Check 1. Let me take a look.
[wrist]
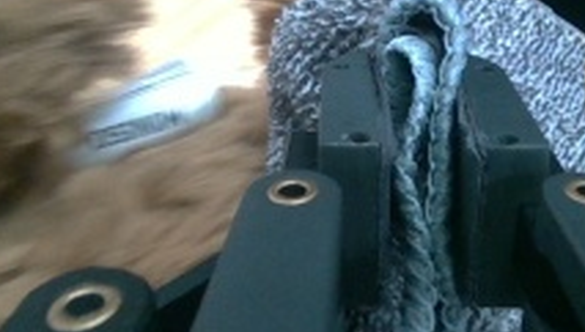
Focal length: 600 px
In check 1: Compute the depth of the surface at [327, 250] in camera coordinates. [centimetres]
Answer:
6.6 centimetres
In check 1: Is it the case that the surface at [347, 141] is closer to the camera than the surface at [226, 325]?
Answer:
no
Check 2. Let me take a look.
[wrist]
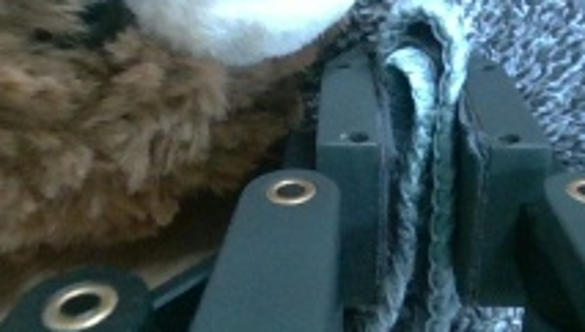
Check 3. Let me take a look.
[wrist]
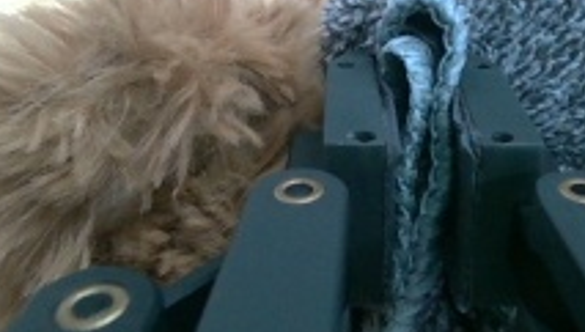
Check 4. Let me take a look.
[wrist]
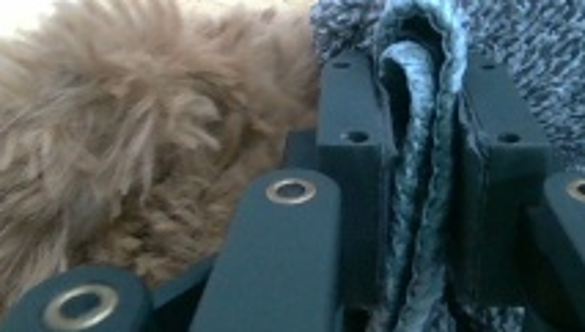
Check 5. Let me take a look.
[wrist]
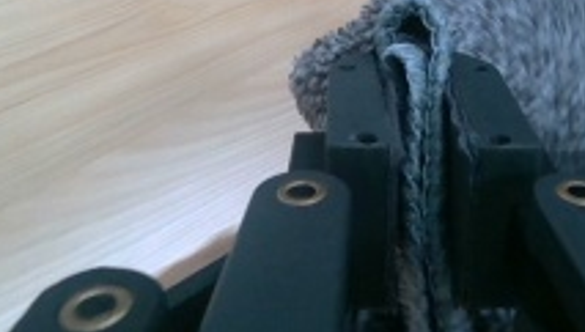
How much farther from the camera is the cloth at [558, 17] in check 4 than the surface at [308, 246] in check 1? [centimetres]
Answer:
4.2 centimetres
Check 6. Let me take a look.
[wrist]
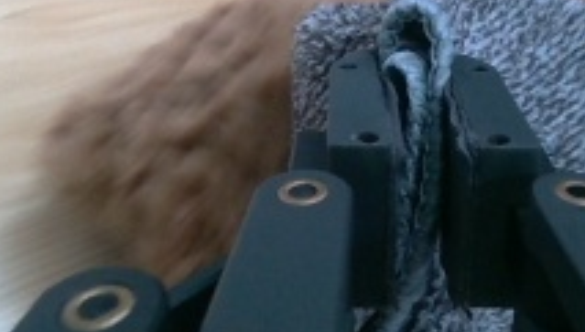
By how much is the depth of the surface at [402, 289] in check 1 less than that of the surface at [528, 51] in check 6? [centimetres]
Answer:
2.5 centimetres
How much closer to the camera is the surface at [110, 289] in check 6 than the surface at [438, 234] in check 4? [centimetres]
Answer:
2.6 centimetres
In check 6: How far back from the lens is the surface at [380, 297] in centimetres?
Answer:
8.5 centimetres
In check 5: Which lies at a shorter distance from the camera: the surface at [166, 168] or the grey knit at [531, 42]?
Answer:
the grey knit at [531, 42]
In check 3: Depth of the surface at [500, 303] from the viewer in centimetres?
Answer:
8.7 centimetres
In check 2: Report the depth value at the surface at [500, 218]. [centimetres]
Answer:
8.0 centimetres
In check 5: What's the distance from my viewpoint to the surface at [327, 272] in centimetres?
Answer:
6.3 centimetres
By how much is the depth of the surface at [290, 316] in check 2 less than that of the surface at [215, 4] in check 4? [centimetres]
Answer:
25.6 centimetres
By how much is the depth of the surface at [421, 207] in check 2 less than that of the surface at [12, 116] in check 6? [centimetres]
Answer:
13.8 centimetres
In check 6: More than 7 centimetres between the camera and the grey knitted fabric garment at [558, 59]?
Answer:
yes
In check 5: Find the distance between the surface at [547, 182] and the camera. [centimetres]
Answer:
7.5 centimetres
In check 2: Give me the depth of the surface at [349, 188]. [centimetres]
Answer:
8.3 centimetres
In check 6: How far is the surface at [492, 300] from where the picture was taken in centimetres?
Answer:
8.5 centimetres
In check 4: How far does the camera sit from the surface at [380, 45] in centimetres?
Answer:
10.3 centimetres
